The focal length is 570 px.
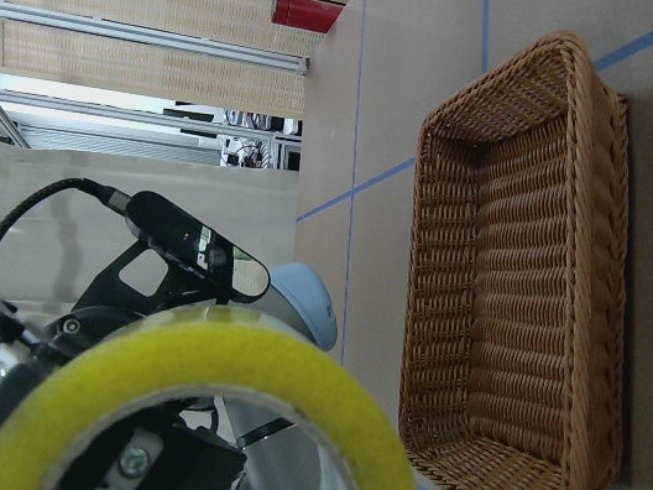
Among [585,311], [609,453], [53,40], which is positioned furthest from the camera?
[53,40]

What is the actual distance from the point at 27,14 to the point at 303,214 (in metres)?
0.735

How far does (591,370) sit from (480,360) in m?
0.187

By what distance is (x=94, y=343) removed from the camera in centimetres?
27.9

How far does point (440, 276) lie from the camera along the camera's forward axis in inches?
22.62

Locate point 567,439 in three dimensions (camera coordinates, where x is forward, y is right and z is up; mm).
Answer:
(356, 146, -119)

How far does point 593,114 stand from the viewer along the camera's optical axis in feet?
1.215

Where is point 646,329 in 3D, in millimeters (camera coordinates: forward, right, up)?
(387, 212, -56)

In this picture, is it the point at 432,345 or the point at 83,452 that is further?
the point at 432,345

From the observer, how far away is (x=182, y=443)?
19.5cm

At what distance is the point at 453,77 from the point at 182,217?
468 millimetres

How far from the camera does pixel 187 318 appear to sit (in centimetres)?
14.6

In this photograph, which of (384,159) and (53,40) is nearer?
(384,159)

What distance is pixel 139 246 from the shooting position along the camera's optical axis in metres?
0.318

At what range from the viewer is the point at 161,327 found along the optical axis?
14.4cm

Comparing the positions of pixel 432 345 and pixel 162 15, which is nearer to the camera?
pixel 432 345

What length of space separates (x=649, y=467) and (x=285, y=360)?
0.335 metres

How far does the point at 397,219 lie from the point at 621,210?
41.0 centimetres

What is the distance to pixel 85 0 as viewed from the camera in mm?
1612

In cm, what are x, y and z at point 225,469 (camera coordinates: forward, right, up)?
(21.9, -3.9, -8.6)

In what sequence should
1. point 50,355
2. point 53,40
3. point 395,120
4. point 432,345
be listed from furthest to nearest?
point 53,40 > point 395,120 > point 432,345 > point 50,355

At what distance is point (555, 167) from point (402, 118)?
37.2 cm

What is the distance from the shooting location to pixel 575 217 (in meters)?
0.364
